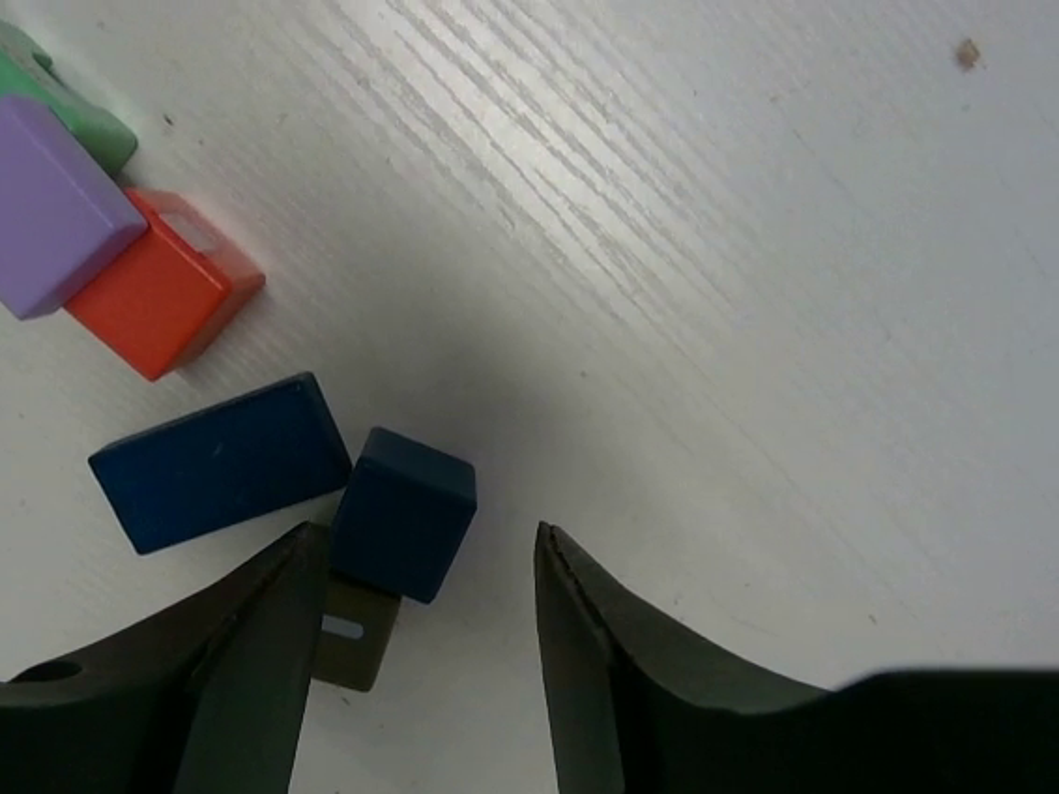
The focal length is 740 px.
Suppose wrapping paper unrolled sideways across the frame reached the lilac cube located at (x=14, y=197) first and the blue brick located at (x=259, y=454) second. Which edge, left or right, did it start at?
left
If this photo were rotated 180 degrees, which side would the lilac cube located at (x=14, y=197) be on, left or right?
right
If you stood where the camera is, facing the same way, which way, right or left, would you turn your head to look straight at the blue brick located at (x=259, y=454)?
left
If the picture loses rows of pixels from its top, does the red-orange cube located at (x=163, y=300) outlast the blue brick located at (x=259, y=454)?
no
